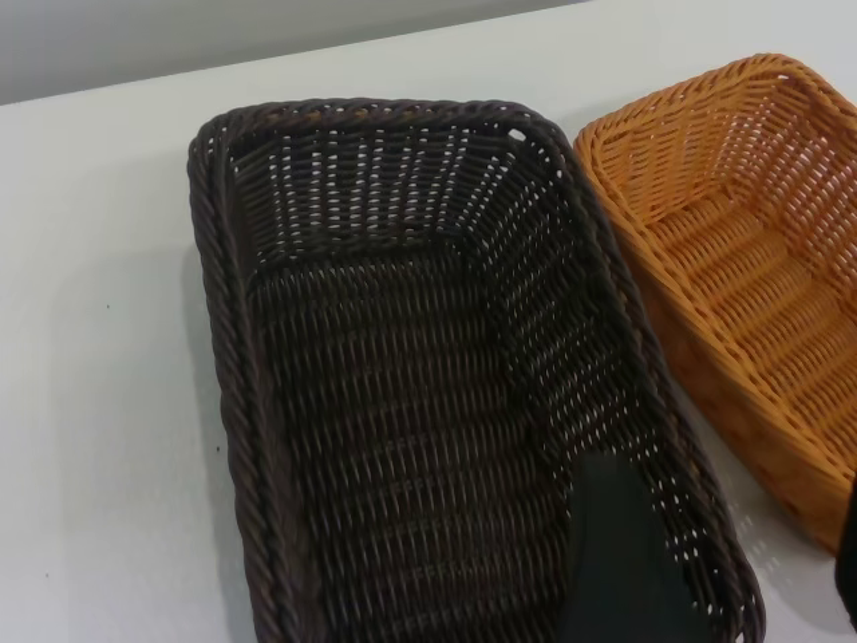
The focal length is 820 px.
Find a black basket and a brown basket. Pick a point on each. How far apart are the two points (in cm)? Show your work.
Black basket: pixel (442, 390), depth: about 45.9 cm
Brown basket: pixel (750, 255), depth: about 56.0 cm
Offset in the image plane: about 22.6 cm
Depth offset = 56.0 - 45.9 = 10.1 cm
Total distance = sqrt(offset in the image plane^2 + depth offset^2) = sqrt(22.6^2 + 10.1^2) = 24.8 cm
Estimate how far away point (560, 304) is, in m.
0.450
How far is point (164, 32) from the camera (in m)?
0.590
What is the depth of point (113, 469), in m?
0.411
